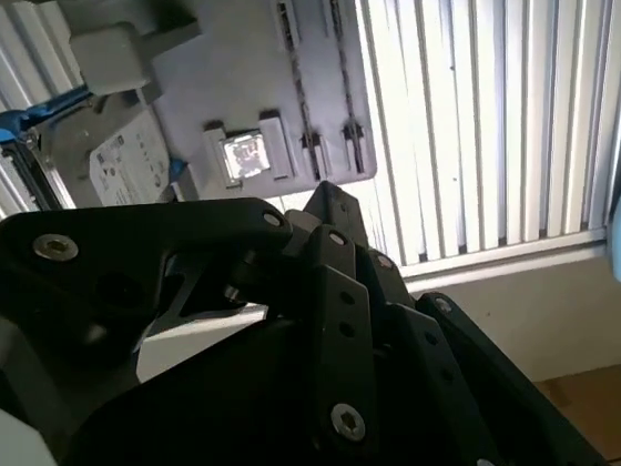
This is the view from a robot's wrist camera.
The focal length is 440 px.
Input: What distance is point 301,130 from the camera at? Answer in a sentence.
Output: Point 301,130 sits 36.0 centimeters from the camera.
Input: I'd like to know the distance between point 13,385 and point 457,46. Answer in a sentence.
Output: The segment joining point 13,385 and point 457,46 has a length of 35.3 centimeters.
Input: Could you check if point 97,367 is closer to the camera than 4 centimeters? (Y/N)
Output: N.
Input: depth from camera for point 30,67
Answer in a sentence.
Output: Point 30,67 appears at a camera distance of 34.2 centimeters.
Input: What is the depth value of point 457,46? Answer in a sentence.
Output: The camera's distance to point 457,46 comes out to 33.4 centimeters.
